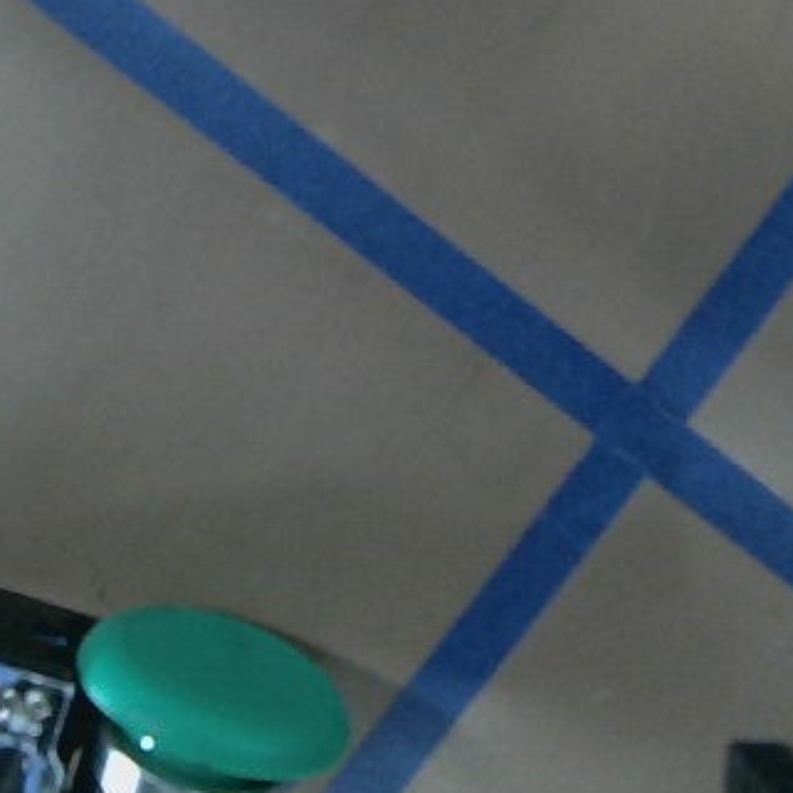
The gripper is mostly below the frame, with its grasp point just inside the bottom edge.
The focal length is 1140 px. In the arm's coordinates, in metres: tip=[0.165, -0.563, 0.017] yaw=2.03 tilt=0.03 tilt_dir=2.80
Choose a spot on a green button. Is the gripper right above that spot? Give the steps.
Green button: pixel (211, 705)
Going straight down, the gripper lands at: (368, 712)
Error right in the image ≈ -0.023 m
Error up in the image ≈ 0.015 m
Image right, in the arm's axes = (cos(yaw), sin(yaw)) = (cos(2.03), sin(2.03)) = (-0.443, 0.896)
Image up, in the arm's axes = (-sin(yaw), cos(yaw)) = (-0.896, -0.443)
Move = error right × image right + error up × image up = -0.023 × (-0.443, 0.896) + 0.015 × (-0.896, -0.443) = (-0.003, -0.027) m
Goal = tip + move = (0.165, -0.563) + (-0.003, -0.027) = (0.162, -0.590) m
Length of the move = √((-0.003)² + (-0.027)²) = 0.027 m
Lined up (within 0.02 m)? 0.027 ≥ 0.02, so no
